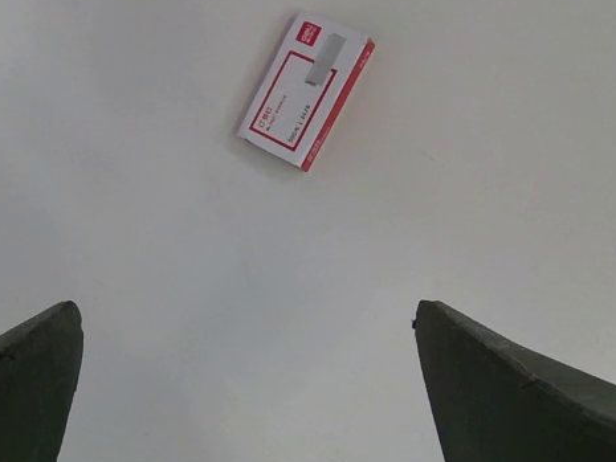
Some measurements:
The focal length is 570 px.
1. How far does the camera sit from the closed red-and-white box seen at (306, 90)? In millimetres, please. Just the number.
279
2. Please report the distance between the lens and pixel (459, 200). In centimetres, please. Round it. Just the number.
27
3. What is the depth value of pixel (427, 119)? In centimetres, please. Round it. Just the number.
27
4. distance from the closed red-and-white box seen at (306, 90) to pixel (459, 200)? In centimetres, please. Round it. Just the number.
9
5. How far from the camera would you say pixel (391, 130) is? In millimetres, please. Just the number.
275
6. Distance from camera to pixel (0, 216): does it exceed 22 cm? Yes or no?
Yes.
